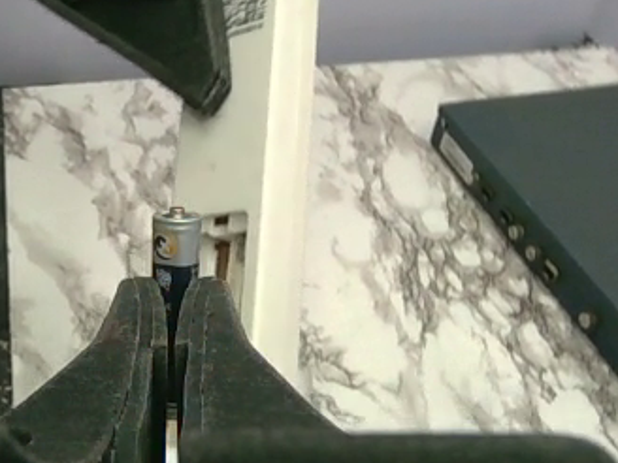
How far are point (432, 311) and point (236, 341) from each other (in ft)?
1.56

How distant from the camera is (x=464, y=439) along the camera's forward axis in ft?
0.12

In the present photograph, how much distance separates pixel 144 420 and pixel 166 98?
667 mm

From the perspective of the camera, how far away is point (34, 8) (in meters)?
0.70

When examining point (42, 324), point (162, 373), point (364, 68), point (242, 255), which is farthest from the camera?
point (364, 68)

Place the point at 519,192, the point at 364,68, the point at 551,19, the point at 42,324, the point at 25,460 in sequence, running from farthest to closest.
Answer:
the point at 551,19
the point at 364,68
the point at 519,192
the point at 42,324
the point at 25,460

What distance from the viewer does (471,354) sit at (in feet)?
1.79

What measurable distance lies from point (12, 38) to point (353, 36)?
375 millimetres

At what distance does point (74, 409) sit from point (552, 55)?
887mm

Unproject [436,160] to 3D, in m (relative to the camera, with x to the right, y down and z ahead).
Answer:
(0.116, -0.066, 0.705)

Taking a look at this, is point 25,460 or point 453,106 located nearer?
point 25,460

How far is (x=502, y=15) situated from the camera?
89.9cm

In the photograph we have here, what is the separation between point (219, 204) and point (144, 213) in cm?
41.6

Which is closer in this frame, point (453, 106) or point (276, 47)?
point (276, 47)

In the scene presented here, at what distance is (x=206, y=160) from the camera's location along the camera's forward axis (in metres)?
0.20

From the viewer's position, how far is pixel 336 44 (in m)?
0.85

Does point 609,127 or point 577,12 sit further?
point 577,12

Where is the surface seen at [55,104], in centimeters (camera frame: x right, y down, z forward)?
(-24.5, -12.3, 68.8)

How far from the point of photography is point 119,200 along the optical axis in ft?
1.98

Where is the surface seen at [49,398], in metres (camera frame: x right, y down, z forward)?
(-0.030, 0.020, 0.085)

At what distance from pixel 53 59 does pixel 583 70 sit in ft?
1.93

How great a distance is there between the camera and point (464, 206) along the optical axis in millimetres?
662

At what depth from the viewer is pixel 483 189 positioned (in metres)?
0.66
